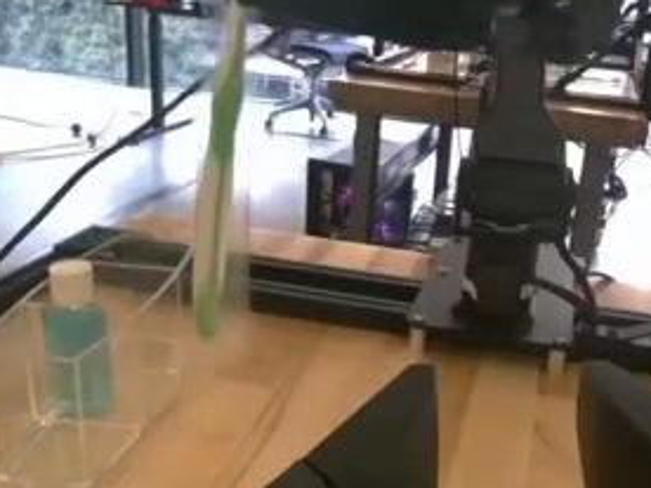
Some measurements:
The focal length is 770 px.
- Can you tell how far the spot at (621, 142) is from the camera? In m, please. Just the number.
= 1.743
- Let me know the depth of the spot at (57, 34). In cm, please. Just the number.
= 476.7
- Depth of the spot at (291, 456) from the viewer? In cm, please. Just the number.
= 45.3
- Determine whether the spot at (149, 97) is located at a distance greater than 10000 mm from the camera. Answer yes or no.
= No.
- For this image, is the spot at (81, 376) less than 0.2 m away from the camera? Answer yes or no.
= No.
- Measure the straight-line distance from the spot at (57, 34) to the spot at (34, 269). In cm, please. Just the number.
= 448.9
